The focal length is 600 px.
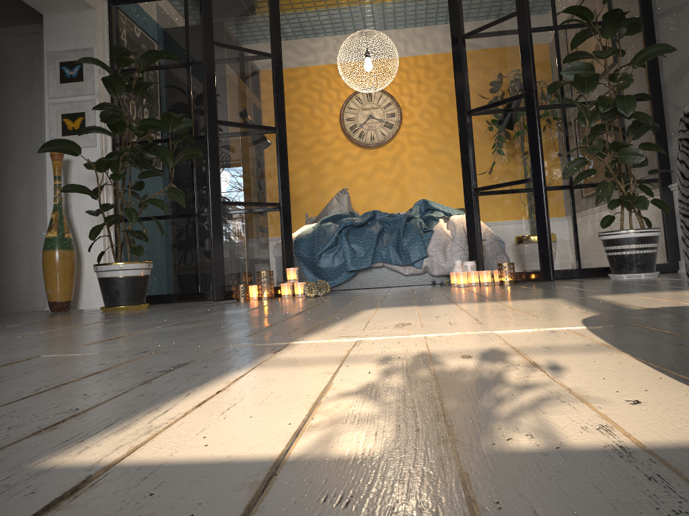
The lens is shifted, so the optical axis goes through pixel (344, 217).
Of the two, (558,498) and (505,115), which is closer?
(558,498)

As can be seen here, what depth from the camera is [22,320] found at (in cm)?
328

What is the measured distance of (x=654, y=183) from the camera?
4.09 meters

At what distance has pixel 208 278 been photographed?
436 cm

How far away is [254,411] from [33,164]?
478cm

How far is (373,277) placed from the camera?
15.5 ft

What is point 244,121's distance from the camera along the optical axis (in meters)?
4.17

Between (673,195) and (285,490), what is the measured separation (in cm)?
429

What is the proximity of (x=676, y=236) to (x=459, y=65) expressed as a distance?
1.89m

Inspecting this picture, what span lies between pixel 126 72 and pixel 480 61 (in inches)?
95.8

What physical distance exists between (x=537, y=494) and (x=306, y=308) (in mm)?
2245

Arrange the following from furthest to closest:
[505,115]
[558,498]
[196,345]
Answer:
[505,115] → [196,345] → [558,498]

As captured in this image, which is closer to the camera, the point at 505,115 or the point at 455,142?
the point at 505,115

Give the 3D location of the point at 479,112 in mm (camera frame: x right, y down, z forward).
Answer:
(939, -730, 4142)

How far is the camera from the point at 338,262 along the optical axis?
4.65m

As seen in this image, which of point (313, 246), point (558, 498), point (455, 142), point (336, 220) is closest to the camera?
point (558, 498)

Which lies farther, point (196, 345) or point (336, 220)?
point (336, 220)

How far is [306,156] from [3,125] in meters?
3.22

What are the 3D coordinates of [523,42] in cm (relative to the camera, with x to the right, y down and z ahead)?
(116, -113, 385)

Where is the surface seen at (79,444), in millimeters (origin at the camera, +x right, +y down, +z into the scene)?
(-279, 239, 626)

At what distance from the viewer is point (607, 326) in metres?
1.34

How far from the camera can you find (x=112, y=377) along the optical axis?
107 centimetres

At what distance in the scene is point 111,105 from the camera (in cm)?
391
